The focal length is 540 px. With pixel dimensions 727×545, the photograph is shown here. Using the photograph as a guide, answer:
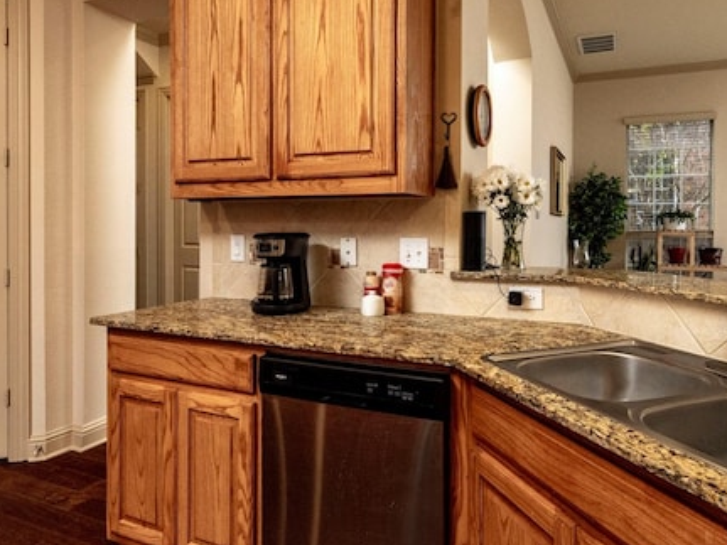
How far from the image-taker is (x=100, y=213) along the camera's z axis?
10.2 feet

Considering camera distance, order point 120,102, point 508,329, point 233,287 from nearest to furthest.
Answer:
point 508,329, point 233,287, point 120,102

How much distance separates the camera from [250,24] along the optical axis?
79.8 inches

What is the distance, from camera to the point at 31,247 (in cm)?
289

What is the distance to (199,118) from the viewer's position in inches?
85.4

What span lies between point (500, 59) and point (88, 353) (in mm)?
3154

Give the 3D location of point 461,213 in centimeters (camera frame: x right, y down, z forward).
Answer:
(39, -23, 207)

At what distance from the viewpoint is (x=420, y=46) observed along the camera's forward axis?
6.26ft

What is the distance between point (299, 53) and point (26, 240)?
73.6 inches

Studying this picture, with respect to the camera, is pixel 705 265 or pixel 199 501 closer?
pixel 199 501

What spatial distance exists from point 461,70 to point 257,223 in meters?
1.13

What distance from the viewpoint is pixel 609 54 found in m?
5.50

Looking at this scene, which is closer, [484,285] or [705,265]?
[484,285]

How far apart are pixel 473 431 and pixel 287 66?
4.65 feet

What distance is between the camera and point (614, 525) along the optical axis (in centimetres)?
93

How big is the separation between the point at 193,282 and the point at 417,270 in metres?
2.92

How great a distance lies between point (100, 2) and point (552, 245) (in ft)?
12.2

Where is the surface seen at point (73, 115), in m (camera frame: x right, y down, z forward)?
(-1.55, -0.85, 2.96)

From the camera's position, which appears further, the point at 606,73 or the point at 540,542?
the point at 606,73

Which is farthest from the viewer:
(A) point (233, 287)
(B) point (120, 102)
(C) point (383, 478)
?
(B) point (120, 102)

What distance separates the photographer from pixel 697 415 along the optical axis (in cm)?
112

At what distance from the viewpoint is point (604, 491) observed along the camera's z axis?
3.13 feet

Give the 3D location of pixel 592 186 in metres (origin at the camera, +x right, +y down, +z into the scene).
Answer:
(2.55, -0.96, 5.79)
